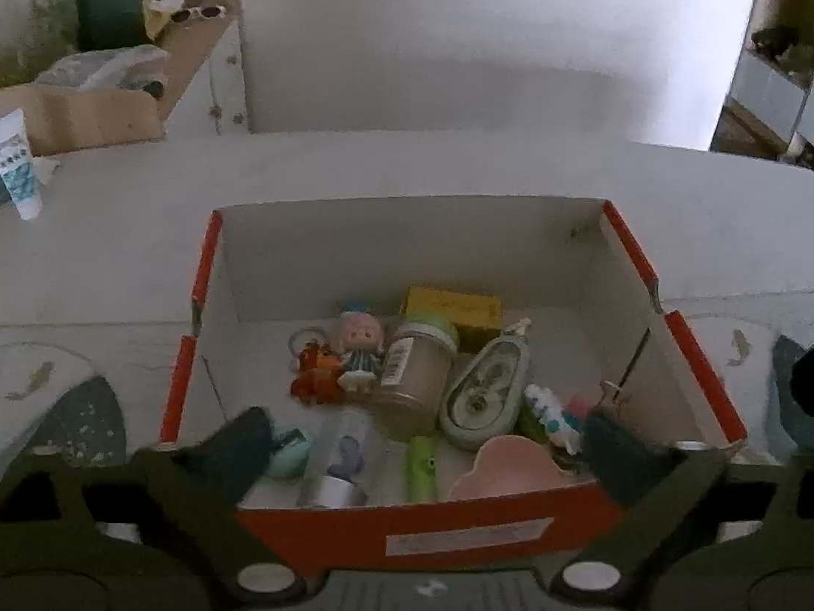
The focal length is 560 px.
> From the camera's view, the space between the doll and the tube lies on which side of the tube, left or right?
Right.
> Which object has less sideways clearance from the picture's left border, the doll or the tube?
The tube.
